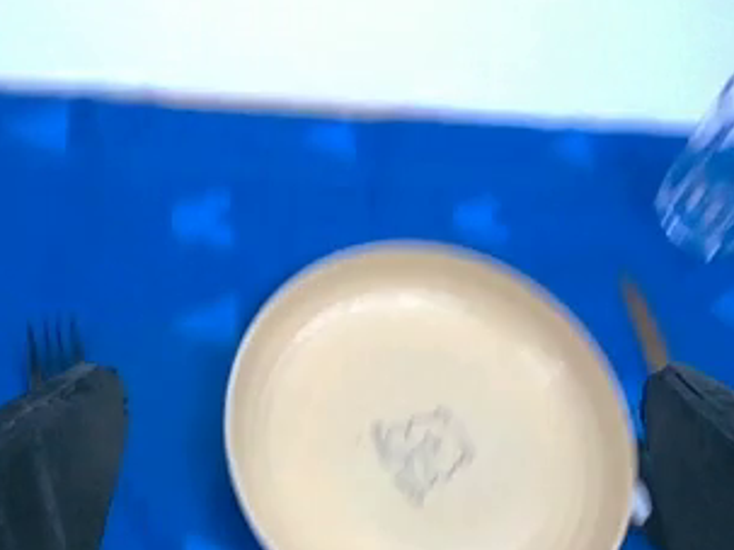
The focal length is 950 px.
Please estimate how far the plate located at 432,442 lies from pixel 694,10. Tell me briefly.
I'd say 43.0 cm.
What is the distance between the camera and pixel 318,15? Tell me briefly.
Maybe 59.2 cm.
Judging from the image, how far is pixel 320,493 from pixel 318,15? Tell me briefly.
I get 30.6 cm.
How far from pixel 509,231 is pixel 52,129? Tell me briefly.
Straight line: 25.3 cm.
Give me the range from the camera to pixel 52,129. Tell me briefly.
About 49.5 cm.
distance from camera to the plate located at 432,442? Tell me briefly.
I'd say 45.8 cm.
